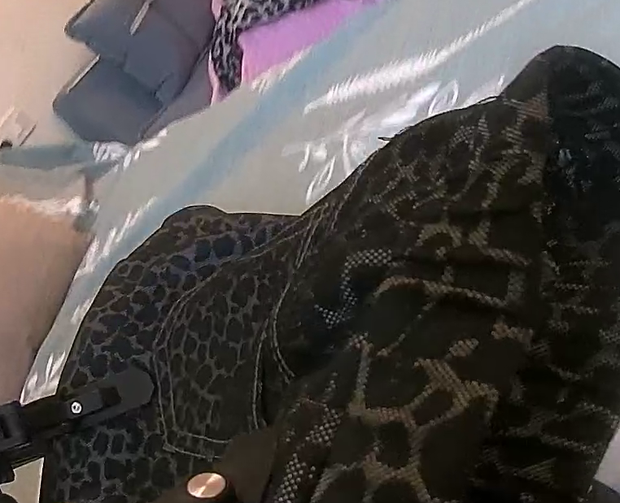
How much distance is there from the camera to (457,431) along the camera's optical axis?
0.07 meters

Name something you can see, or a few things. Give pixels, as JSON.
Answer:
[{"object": "pants", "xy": [472, 319]}]

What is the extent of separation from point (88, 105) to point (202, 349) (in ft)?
4.40

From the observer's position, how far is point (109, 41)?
1.26 m

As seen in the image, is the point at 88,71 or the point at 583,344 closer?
the point at 583,344

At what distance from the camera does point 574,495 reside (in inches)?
2.78

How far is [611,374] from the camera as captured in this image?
8.2 centimetres

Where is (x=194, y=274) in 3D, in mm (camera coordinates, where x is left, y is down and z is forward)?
(56, 11, 238)

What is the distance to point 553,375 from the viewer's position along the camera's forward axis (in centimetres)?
8.5

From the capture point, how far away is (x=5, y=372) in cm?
67.2

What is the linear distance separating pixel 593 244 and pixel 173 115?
140.1cm

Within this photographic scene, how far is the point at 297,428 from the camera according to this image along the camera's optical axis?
8.4 centimetres

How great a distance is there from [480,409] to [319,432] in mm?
27

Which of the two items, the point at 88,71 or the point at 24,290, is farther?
the point at 88,71

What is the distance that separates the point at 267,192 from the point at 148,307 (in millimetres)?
302

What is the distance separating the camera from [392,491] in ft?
0.22

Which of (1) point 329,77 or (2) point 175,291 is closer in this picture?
(2) point 175,291

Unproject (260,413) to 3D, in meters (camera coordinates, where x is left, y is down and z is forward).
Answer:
(0.017, 0.053, 0.158)
